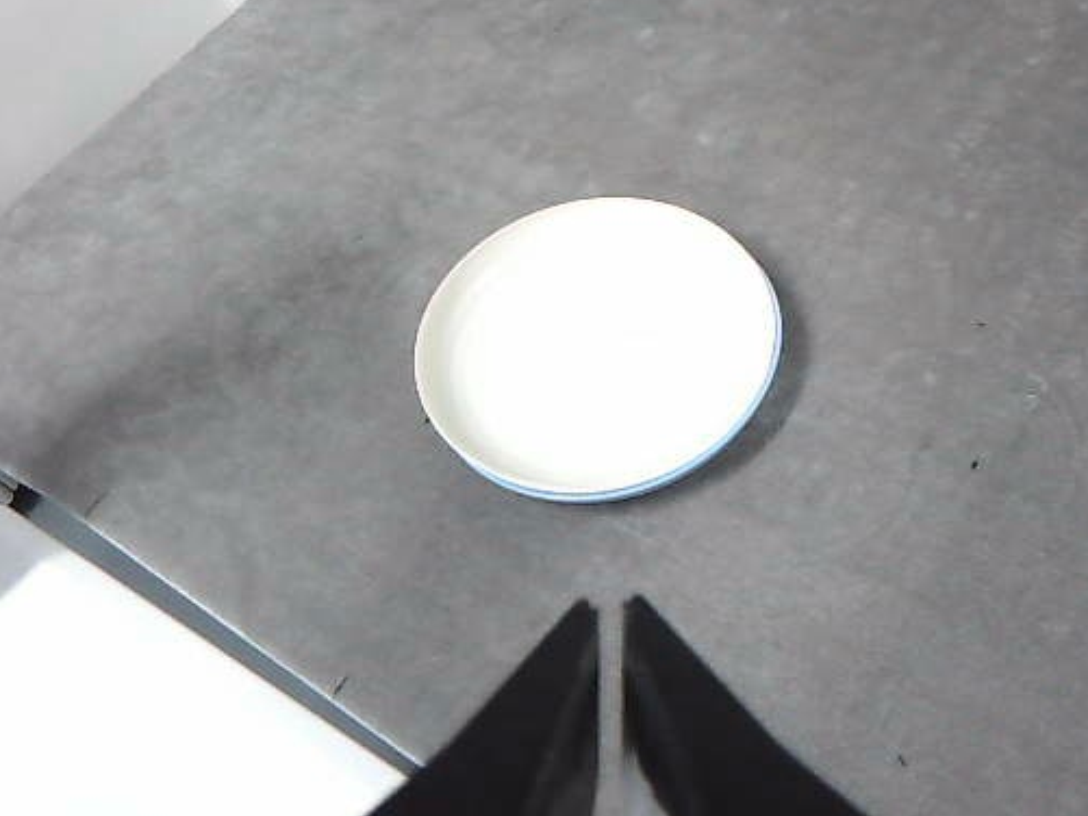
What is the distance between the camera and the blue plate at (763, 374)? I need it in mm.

503 mm

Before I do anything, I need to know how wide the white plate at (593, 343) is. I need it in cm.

19.7 cm

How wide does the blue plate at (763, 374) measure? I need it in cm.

19.7 cm

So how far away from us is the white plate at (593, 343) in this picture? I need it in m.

0.560 m

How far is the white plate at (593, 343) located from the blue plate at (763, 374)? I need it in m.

0.106 m

